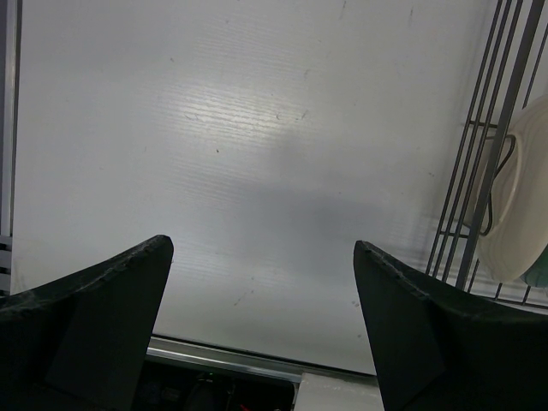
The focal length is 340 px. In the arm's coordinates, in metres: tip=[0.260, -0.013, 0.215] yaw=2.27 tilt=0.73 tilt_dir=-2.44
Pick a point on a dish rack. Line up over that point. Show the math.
Dish rack: at (451, 260)
Going straight down, the gripper lands at: (270, 194)
Offset right in the picture ≈ 0.190 m
Offset up in the picture ≈ -0.069 m
Picture right, in the arm's axes = (cos(yaw), sin(yaw)) = (cos(2.27), sin(2.27)) = (-0.644, 0.765)
Picture up, in the arm's axes = (-sin(yaw), cos(yaw)) = (-0.765, -0.644)
Move = offset right * picture right + offset up * picture up = 0.190 * (-0.644, 0.765) + (-0.069) * (-0.765, -0.644) = (-0.070, 0.190) m
New position = tip + move = (0.260, -0.013) + (-0.070, 0.190) = (0.190, 0.177) m
Length of the move = sqrt((-0.070)^2 + 0.190^2) = 0.202 m
Lined up already (within 0.02 m)? 0.202 >= 0.02, so no
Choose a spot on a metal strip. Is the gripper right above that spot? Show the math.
Metal strip: at (480, 213)
Going straight down, the gripper lands at: (270, 194)
Offset right in the picture ≈ 0.153 m
Offset up in the picture ≈ -0.001 m
Picture right, in the arm's axes = (cos(yaw), sin(yaw)) = (cos(2.27), sin(2.27)) = (-0.644, 0.765)
Picture up, in the arm's axes = (-sin(yaw), cos(yaw)) = (-0.765, -0.644)
Move = offset right * picture right + offset up * picture up = 0.153 * (-0.644, 0.765) + (-0.001) * (-0.765, -0.644) = (-0.098, 0.118) m
New position = tip + move = (0.260, -0.013) + (-0.098, 0.118) = (0.162, 0.105) m
Length of the move = sqrt((-0.098)^2 + 0.118^2) = 0.153 m
Lined up (within 0.02 m)? 0.153 >= 0.02, so no
